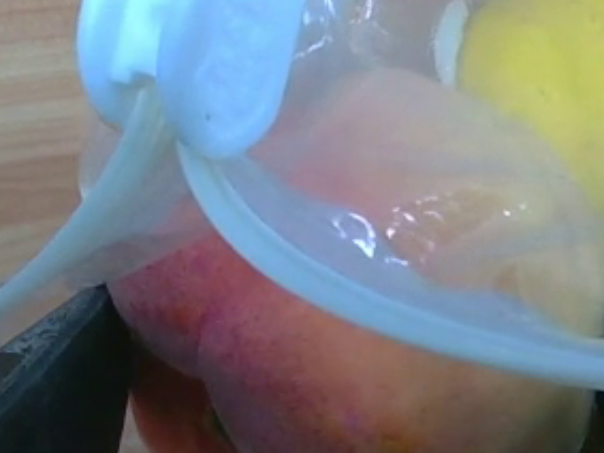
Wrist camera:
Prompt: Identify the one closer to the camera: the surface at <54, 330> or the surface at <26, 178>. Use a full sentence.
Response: Looking at the surface at <54, 330> and the surface at <26, 178>, what sits nearer the lens is the surface at <54, 330>.

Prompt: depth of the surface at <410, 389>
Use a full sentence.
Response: From where the picture was taken, the surface at <410, 389> is about 10.6 cm away.

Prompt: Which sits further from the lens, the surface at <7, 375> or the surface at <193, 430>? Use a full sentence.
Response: Of the two, the surface at <193, 430> and the surface at <7, 375>, the farther is the surface at <193, 430>.

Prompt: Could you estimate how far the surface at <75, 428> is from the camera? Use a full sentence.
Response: The range from the camera to the surface at <75, 428> is 11.9 cm.

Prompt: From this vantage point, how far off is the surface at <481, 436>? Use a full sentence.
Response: Looking through the camera, the surface at <481, 436> is about 10.8 cm away.

